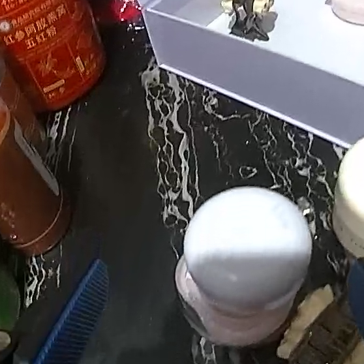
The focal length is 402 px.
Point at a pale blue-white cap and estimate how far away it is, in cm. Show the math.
Location: (245, 255)
Opposite edges: (188, 269), (308, 227)
Span in the image = √((308 - 188)² + (269 - 227)²) = 127 px
True span ≈ 4.8 cm
Distance = focal length × true span / span in the image = 402 × 4.8 / 127 = 15.2 cm
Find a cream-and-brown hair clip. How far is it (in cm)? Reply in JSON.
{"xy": [323, 343], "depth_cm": 15.5}
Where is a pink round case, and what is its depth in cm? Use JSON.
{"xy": [361, 1], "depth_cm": 33.2}
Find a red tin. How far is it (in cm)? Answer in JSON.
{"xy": [27, 14], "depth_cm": 24.6}
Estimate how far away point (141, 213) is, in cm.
25.0
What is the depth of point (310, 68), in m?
0.233
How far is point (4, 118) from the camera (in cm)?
18.5
